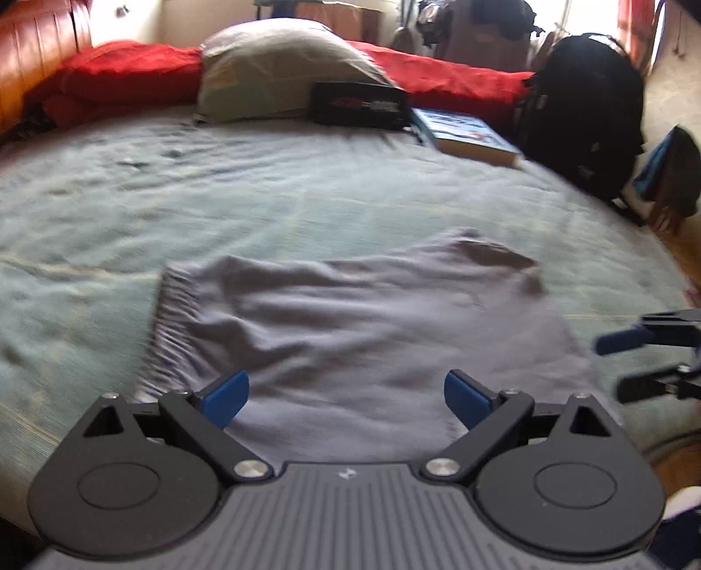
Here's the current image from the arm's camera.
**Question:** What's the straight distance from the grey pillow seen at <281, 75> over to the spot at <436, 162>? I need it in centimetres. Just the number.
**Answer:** 36

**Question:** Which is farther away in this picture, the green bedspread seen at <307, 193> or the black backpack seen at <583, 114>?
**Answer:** black backpack

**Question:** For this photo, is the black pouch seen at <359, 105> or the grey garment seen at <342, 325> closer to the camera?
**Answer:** grey garment

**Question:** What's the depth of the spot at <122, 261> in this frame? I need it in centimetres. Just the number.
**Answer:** 23

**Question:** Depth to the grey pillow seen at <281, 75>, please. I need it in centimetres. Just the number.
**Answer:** 54

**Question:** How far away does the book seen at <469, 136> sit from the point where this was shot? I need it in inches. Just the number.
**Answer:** 23

